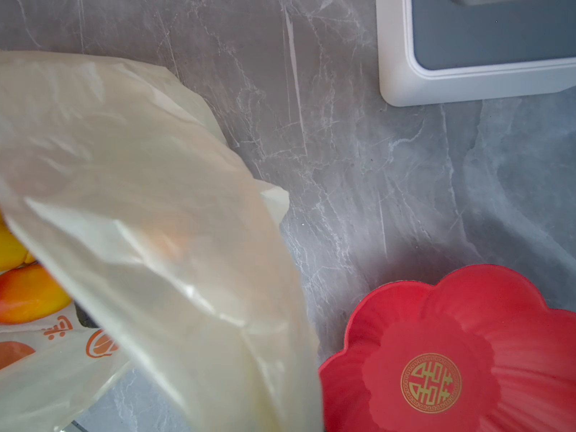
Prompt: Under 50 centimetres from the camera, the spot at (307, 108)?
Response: yes

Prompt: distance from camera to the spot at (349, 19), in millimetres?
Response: 232

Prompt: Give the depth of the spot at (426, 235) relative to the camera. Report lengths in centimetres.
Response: 24.6

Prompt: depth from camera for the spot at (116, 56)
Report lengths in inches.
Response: 9.5

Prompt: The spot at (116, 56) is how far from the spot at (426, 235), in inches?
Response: 14.1

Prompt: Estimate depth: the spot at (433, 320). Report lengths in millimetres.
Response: 248

